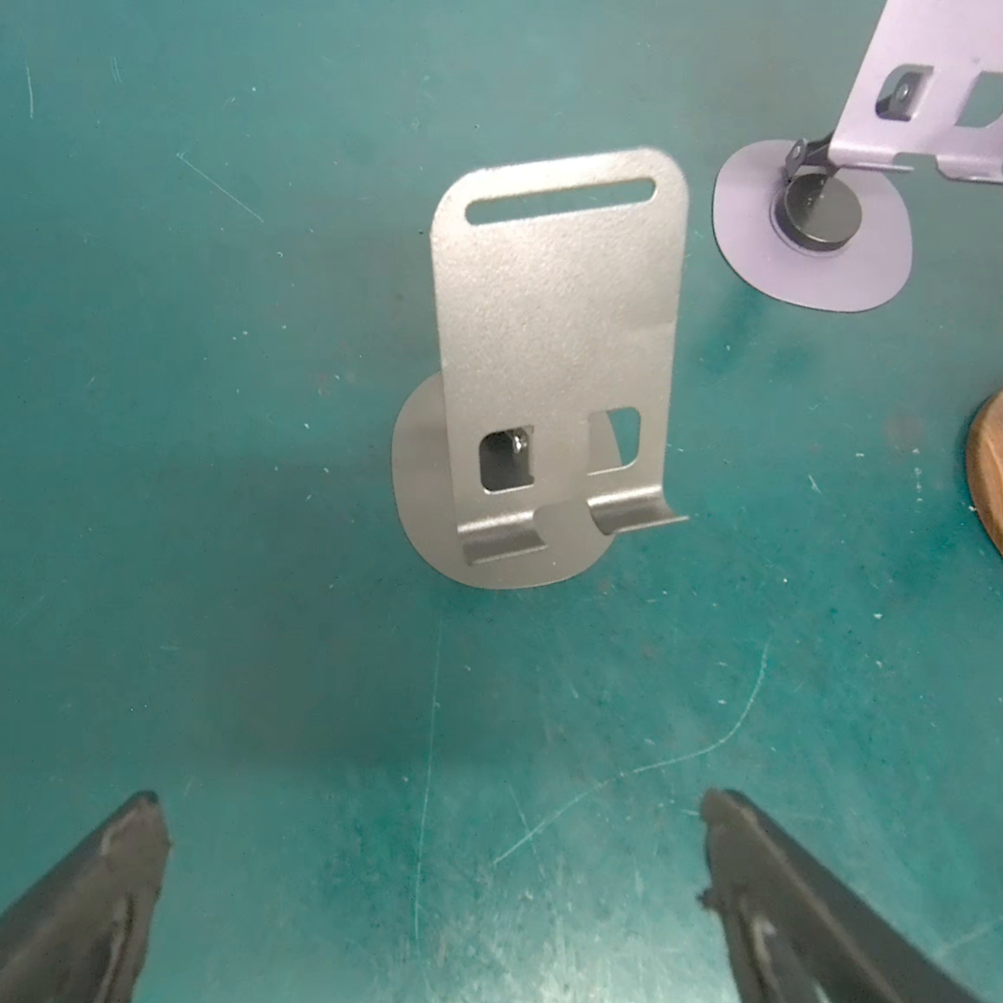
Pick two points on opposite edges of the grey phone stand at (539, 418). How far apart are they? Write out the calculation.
True size ≈ 12.1 cm
Edge pixels: (539, 586), (541, 161)
Size in pixels = √((541 - 539)² + (586 - 161)²) = 425 px
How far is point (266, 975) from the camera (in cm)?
16.2
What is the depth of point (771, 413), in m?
0.220
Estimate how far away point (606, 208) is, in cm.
12.8
